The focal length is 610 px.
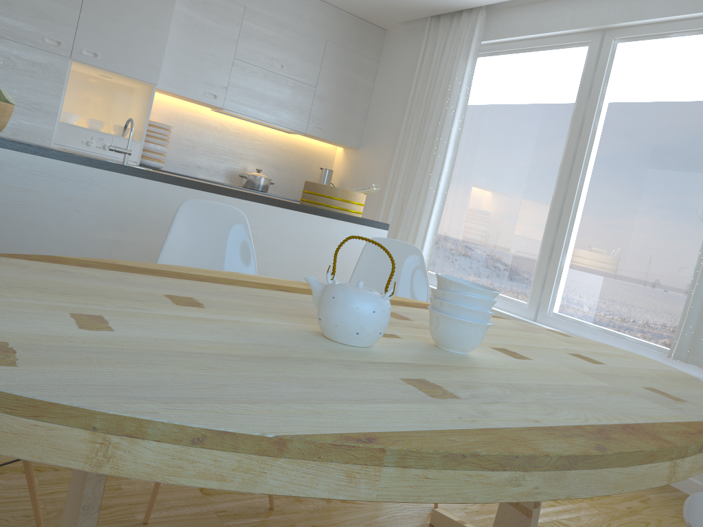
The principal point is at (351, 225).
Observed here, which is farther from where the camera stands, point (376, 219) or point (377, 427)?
point (376, 219)

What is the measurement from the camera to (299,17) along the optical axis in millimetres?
5216

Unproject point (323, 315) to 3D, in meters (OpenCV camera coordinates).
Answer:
(-0.06, 0.18, 1.19)

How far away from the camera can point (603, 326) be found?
357cm

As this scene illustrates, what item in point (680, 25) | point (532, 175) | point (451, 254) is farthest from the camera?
point (451, 254)

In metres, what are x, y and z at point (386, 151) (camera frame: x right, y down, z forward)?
(0.31, -0.66, 5.41)

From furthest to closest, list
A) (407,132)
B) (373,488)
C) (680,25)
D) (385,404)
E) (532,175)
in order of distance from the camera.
(407,132) > (532,175) > (680,25) > (385,404) > (373,488)

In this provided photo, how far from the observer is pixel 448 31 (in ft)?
16.3

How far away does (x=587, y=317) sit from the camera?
12.0ft

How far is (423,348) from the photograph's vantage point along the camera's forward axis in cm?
133

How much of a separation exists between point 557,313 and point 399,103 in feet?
7.94

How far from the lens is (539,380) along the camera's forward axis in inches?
50.0

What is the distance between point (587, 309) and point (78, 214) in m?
2.86

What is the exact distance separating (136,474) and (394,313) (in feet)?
3.69

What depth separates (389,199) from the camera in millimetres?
5141

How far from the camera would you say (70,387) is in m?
0.67

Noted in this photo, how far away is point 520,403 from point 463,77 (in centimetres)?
393

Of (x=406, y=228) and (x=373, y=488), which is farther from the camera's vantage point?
(x=406, y=228)

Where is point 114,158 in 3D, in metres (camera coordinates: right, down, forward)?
(-1.71, -0.48, 4.38)

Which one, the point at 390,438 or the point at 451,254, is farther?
the point at 451,254

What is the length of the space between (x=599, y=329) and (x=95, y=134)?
3565mm

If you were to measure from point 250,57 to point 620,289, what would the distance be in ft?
10.9

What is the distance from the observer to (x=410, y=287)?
2597 millimetres
